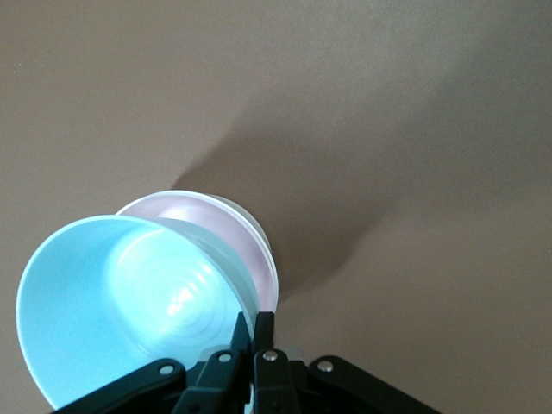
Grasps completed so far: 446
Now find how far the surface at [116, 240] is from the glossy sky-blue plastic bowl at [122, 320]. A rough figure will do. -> 0.05 m.
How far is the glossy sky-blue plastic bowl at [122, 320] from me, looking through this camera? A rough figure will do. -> 0.20 m.
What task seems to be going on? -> A gripper seems to be handling or stacking round plastic cups or bowls.
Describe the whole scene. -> A light blue, open-topped round container sits at the lower left, with a pale lilac one partly hidden behind it. Black gripper fingers reach in from the bottom edge and meet at the blue container's rim. The background is a plain brownish-grey surface with a soft shadow stretching to the upper right.
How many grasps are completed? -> 446 grasps have been completed so far.
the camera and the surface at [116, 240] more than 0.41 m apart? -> No.
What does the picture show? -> It shows a black gripper at the rim of a light blue round container, with a pale lilac one behind it on a plain brownish-grey surface.
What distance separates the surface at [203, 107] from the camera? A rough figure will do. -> 0.22 m.
